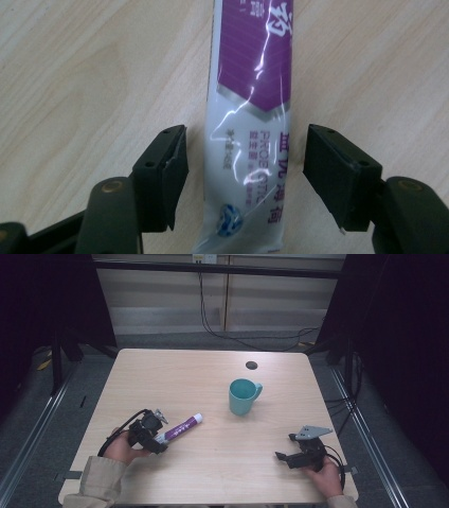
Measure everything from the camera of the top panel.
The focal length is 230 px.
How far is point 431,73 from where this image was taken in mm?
115

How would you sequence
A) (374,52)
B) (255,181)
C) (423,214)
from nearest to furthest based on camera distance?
(423,214)
(255,181)
(374,52)

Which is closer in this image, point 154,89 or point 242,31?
point 242,31

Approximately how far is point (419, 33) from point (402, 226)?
0.111 metres

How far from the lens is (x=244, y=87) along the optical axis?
0.093m

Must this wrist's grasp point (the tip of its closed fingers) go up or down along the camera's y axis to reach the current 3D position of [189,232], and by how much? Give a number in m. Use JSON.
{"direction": "down", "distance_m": 0.046}

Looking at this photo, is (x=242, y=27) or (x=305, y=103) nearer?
(x=242, y=27)

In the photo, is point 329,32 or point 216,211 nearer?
point 216,211

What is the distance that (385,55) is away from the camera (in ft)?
0.379

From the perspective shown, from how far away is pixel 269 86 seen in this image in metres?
0.092

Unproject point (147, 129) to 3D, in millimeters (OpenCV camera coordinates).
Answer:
(-40, 1, 118)

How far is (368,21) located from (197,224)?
135mm

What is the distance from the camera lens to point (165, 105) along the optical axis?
11.8cm

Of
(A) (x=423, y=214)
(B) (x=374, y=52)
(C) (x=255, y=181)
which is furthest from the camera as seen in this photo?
(B) (x=374, y=52)

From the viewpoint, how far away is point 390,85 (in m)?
0.116

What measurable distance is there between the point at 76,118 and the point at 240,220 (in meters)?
0.097

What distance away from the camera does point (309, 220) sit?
11.6 cm

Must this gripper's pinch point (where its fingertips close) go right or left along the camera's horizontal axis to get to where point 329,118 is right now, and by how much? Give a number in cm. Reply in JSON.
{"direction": "right", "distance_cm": 4.4}

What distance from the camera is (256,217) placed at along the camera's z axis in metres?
0.094

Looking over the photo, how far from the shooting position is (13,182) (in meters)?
0.119

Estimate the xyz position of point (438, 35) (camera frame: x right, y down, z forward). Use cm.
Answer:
(10.7, -4.6, 11.5)

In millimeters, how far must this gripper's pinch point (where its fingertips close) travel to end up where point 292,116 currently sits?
28

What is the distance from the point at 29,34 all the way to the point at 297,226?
0.171m

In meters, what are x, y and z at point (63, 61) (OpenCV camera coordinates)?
(-0.084, -0.035, 0.119)

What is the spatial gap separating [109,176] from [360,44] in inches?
5.72

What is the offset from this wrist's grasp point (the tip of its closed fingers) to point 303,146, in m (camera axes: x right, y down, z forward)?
(0.030, 0.002, 0.002)

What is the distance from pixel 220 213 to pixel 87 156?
0.077 m
